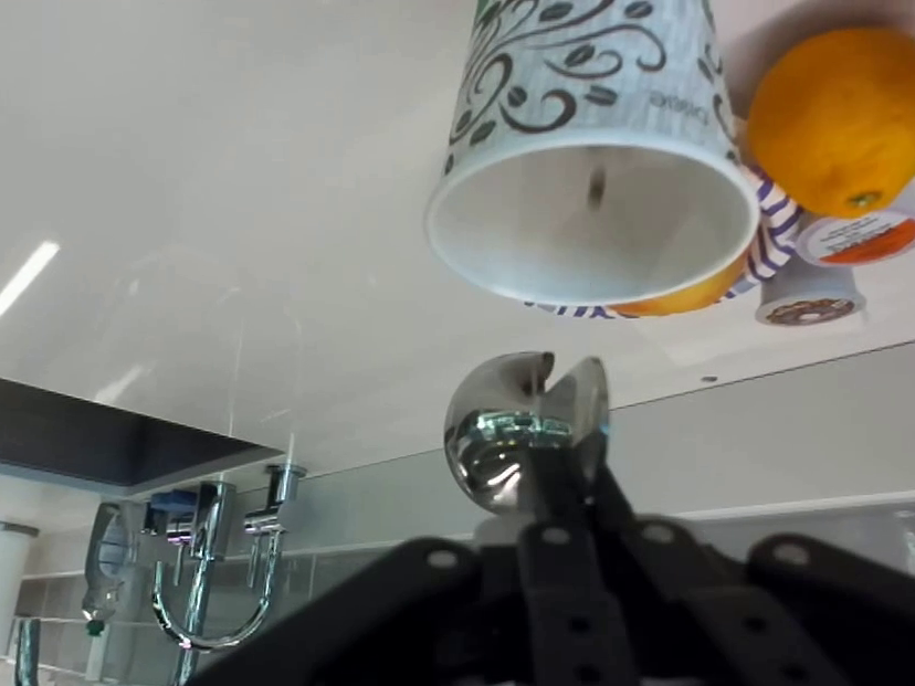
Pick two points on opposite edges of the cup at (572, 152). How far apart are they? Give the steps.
True size ~ 6.9 cm
Opposite edges: (447, 152), (737, 152)
Size in the image = 737 - 447 = 290 px
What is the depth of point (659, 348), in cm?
55.5
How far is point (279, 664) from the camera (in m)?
0.098
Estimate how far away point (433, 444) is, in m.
0.815
